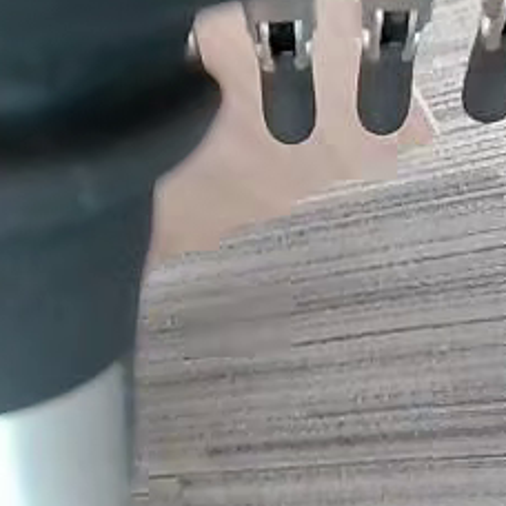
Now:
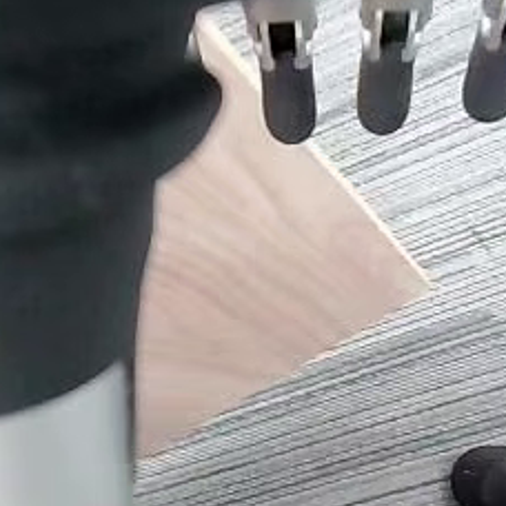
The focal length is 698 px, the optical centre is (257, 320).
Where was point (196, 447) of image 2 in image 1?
[185, 268]
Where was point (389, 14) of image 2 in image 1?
on the gripper
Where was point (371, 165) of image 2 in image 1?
hidden
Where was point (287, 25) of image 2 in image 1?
on the gripper
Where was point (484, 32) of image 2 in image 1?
on the gripper
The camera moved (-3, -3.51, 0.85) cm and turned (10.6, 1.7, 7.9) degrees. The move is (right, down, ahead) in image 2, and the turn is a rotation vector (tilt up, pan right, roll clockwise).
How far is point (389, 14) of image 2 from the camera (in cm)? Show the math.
In image 1: it moves with the camera, so can't triangulate
Depth ≈ 15.9 cm
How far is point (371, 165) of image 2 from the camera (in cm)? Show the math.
In image 1: hidden, so can't triangulate
Depth ≈ 72.2 cm
